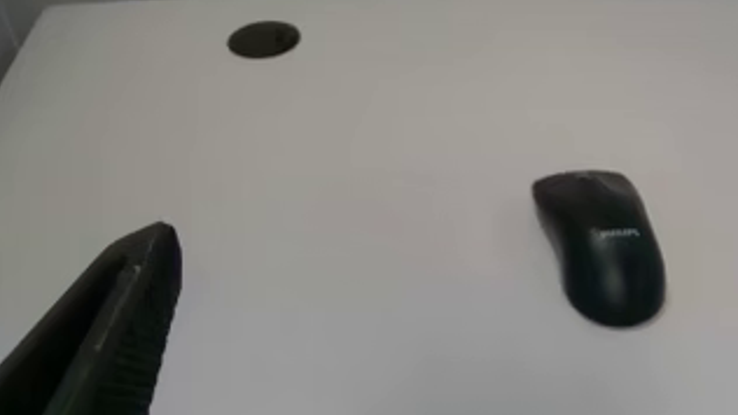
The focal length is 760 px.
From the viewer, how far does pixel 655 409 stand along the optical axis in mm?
350

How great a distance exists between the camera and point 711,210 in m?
0.455

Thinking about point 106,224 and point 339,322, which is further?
point 106,224

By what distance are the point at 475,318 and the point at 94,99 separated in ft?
1.139

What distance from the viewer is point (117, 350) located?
0.311ft

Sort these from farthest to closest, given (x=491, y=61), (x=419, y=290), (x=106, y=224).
(x=491, y=61), (x=106, y=224), (x=419, y=290)

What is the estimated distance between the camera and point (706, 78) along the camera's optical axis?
562 mm

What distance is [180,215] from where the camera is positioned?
476 mm

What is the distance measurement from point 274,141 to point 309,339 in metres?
0.178

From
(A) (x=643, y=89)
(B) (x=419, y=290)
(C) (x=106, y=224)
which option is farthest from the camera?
(A) (x=643, y=89)

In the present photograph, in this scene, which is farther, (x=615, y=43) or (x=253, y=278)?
(x=615, y=43)

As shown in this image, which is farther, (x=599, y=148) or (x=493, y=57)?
(x=493, y=57)

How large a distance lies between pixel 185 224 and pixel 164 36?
24.1cm

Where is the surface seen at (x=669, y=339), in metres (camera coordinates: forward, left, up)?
(0.382, -0.157, -0.069)

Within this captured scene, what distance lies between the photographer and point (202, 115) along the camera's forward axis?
55.7 centimetres

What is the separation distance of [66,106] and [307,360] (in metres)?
0.309

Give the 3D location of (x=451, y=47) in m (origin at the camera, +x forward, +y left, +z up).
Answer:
(0.609, -0.066, 0.126)

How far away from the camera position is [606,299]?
0.388 m

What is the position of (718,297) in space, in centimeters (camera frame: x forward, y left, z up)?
(40.2, -19.1, -4.9)

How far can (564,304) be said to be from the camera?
1.326 feet

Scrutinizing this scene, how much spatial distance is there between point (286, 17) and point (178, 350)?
1.161 ft

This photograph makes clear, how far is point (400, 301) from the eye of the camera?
0.411 m

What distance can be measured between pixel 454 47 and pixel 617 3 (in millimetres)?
160
